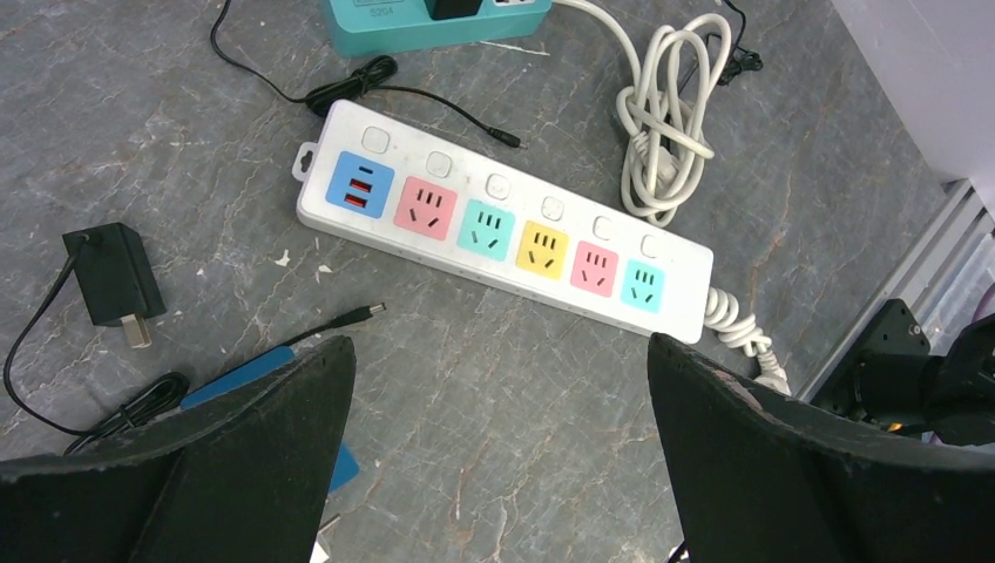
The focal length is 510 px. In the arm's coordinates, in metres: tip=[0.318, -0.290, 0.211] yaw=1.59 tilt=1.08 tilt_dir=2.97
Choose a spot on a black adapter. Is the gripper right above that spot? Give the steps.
Black adapter: at (115, 278)
Spot straight below the gripper: (399, 357)
Gap right in the picture: about -0.150 m
Gap up in the picture: about 0.039 m
Picture right, in the arm's axes = (cos(yaw), sin(yaw)) = (cos(1.59), sin(1.59)) = (-0.019, 1.000)
Picture up, in the arm's axes = (-sin(yaw), cos(yaw)) = (-1.000, -0.019)
Move = gap right * picture right + gap up * picture up = -0.150 * (-0.019, 1.000) + 0.039 * (-1.000, -0.019) = (-0.036, -0.151) m
Goal = tip + move = (0.318, -0.290) + (-0.036, -0.151) = (0.282, -0.441) m
Distance to move = sqrt((-0.036)^2 + (-0.151)^2) = 0.155 m
Lined up (within 0.02 m)? 0.155 >= 0.02, so no
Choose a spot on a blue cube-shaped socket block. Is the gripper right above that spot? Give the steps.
Blue cube-shaped socket block: at (360, 176)
Spot straight below the gripper: (399, 357)
Gap right in the picture: about -0.032 m
Gap up in the picture: about 0.109 m
Picture right, in the arm's axes = (cos(yaw), sin(yaw)) = (cos(1.59), sin(1.59)) = (-0.019, 1.000)
Picture up, in the arm's axes = (-sin(yaw), cos(yaw)) = (-1.000, -0.019)
Move = gap right * picture right + gap up * picture up = -0.032 * (-0.019, 1.000) + 0.109 * (-1.000, -0.019) = (-0.108, -0.034) m
Goal = tip + move = (0.318, -0.290) + (-0.108, -0.034) = (0.210, -0.324) m
Distance to move = sqrt((-0.108)^2 + (-0.034)^2) = 0.113 m
Lined up (within 0.02 m)? 0.113 >= 0.02, so no
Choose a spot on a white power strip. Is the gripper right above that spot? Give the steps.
White power strip: at (403, 192)
Spot straight below the gripper: (399, 357)
Gap right in the picture: about -0.006 m
Gap up in the picture: about 0.101 m
Picture right, in the arm's axes = (cos(yaw), sin(yaw)) = (cos(1.59), sin(1.59)) = (-0.019, 1.000)
Picture up, in the arm's axes = (-sin(yaw), cos(yaw)) = (-1.000, -0.019)
Move = gap right * picture right + gap up * picture up = -0.006 * (-0.019, 1.000) + 0.101 * (-1.000, -0.019) = (-0.101, -0.008) m
Goal = tip + move = (0.318, -0.290) + (-0.101, -0.008) = (0.217, -0.298) m
Distance to move = sqrt((-0.101)^2 + (-0.008)^2) = 0.101 m
Lined up (within 0.02 m)? 0.101 >= 0.02, so no
